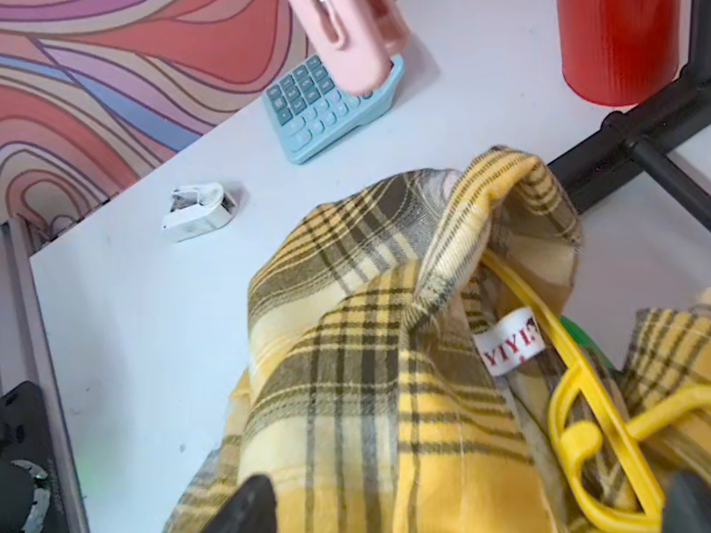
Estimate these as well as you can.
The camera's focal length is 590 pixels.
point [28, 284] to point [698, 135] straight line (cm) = 62.7
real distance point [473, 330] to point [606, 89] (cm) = 33.4
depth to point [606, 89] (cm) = 47.6
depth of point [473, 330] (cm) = 24.2
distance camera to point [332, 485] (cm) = 22.1
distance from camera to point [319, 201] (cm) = 56.1
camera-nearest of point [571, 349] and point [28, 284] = point [571, 349]
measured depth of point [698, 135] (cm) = 43.9
